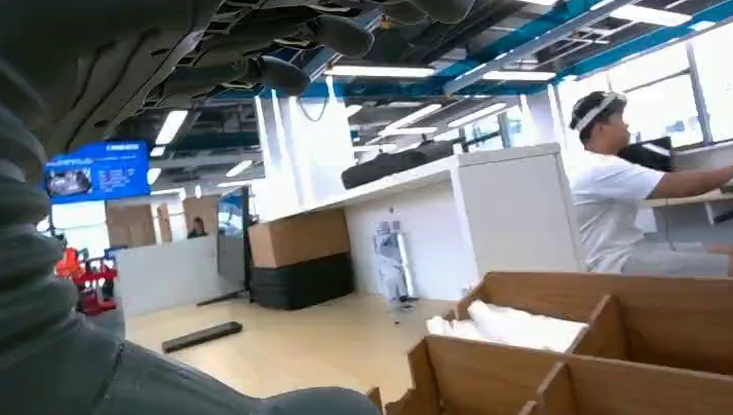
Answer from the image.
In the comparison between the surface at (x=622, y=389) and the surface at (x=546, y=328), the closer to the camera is the surface at (x=622, y=389).
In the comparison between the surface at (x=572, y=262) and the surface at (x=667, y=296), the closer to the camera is the surface at (x=667, y=296).
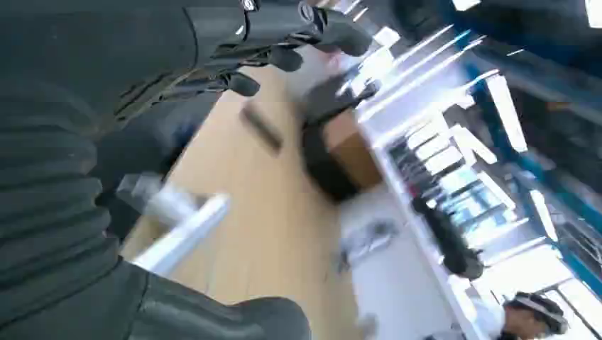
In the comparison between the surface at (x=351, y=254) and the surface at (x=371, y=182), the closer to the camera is the surface at (x=351, y=254).
